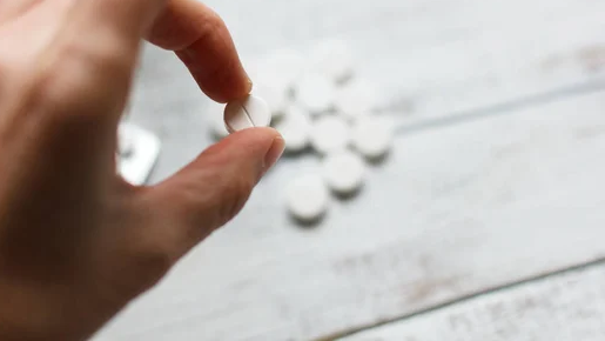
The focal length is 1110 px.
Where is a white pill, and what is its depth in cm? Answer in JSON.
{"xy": [356, 99], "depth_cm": 25.4}
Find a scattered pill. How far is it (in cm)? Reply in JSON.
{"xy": [334, 60], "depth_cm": 25.7}
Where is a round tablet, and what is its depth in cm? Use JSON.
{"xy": [247, 114], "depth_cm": 20.8}
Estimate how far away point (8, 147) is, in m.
0.17
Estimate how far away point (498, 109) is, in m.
0.25
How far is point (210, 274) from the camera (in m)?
0.24
